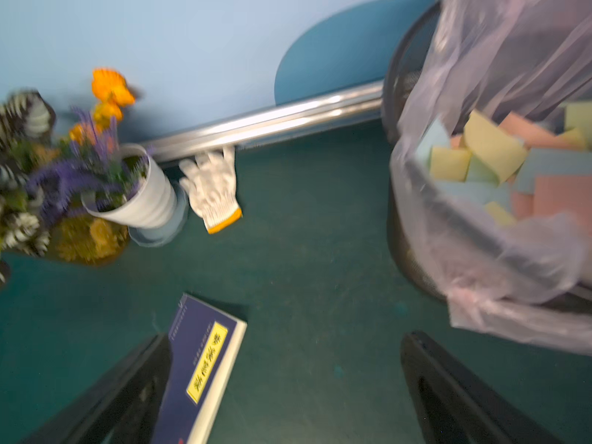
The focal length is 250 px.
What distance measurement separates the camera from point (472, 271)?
153 mm

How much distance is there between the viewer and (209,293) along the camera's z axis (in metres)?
0.437

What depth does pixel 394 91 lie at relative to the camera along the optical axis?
179 millimetres

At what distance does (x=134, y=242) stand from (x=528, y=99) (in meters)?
0.654

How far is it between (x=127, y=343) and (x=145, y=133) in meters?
0.378

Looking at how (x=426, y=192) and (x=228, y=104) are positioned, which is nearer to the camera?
(x=426, y=192)

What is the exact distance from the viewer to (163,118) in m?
0.458

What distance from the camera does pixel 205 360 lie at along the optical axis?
15.22 inches

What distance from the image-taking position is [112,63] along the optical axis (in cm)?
36.1

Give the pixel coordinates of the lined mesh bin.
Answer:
(422,268)

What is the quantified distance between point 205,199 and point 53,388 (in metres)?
0.426

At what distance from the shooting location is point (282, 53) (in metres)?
0.374

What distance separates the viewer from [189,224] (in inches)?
19.80

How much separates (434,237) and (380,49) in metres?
0.346

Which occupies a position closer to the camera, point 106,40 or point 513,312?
point 513,312

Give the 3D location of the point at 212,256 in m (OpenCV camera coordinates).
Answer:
(-0.159, 0.060, 0.464)

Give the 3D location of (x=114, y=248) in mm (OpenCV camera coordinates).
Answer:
(-373, 50, 485)

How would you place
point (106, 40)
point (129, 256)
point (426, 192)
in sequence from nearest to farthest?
point (426, 192) → point (106, 40) → point (129, 256)
